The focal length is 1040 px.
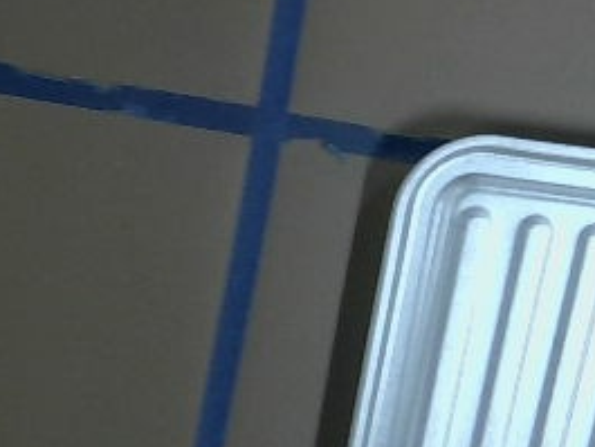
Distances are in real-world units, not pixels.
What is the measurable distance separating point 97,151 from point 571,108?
0.502ft

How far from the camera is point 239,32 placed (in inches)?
12.85

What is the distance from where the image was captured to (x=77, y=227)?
1.122ft

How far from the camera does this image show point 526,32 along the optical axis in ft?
1.084

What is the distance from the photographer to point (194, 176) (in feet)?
1.112

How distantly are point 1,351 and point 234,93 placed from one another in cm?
11.9

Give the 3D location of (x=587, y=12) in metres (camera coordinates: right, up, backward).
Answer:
(0.091, 0.067, -0.330)

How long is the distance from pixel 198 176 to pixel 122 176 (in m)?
0.025

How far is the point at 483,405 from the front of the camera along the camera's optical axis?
1.193 feet

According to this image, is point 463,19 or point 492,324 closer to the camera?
point 463,19

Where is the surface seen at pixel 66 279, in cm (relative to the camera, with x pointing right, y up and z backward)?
(-7.7, -1.9, -34.7)

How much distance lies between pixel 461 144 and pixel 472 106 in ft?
0.059

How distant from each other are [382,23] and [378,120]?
31mm

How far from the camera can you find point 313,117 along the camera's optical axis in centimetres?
33.5

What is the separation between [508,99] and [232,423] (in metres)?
0.143

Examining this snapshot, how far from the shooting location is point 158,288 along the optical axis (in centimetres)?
34.9

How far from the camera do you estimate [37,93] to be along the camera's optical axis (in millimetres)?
329

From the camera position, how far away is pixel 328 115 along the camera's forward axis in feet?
1.099

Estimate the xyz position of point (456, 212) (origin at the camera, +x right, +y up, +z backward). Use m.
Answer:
(0.052, 0.004, -0.344)
